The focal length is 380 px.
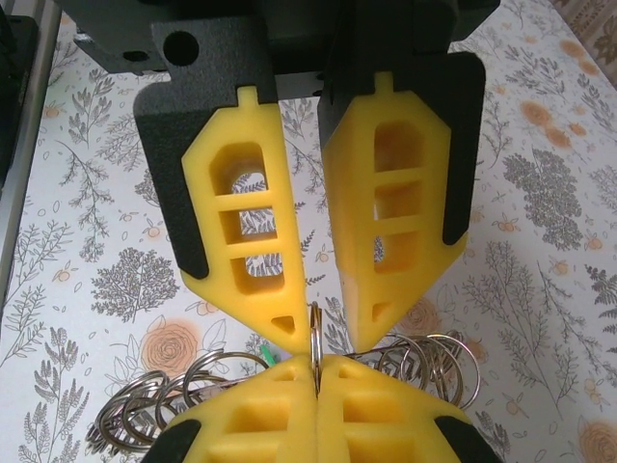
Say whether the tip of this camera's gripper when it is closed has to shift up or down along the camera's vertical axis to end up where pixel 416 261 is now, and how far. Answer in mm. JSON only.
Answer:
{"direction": "up", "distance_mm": 29}

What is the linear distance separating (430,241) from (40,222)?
327 millimetres

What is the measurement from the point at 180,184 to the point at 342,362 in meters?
0.052

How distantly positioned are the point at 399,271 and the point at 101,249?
0.282m

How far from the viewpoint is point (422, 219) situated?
0.271ft

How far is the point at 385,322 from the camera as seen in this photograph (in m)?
0.092

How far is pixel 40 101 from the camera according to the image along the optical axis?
35.8 cm

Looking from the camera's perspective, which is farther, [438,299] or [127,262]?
[438,299]

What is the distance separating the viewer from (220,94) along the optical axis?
69 millimetres

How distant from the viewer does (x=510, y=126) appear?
44.7 cm

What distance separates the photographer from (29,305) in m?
0.271

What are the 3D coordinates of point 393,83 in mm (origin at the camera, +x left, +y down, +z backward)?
(-16, -28, -71)

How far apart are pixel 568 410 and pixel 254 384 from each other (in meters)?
0.329

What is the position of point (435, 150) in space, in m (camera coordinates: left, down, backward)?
(-0.025, -0.016, -0.077)

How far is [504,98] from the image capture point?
1.543ft

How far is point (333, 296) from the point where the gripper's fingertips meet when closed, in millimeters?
219

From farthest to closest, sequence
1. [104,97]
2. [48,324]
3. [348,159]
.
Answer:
[104,97] → [48,324] → [348,159]

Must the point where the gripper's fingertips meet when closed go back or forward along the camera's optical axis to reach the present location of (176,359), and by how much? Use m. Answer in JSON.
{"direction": "forward", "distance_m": 0.176}

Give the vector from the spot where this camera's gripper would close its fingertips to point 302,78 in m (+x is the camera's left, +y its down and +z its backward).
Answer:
(0.004, -0.080, -0.017)

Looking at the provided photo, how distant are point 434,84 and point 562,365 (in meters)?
0.338

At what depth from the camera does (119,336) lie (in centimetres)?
27.1

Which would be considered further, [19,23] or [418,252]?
[19,23]

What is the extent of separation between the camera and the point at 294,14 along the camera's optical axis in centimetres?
7.5

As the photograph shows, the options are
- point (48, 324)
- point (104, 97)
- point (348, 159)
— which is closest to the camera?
point (348, 159)

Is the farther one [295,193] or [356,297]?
[295,193]

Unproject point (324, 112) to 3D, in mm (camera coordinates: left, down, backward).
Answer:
(-4, -36, -114)
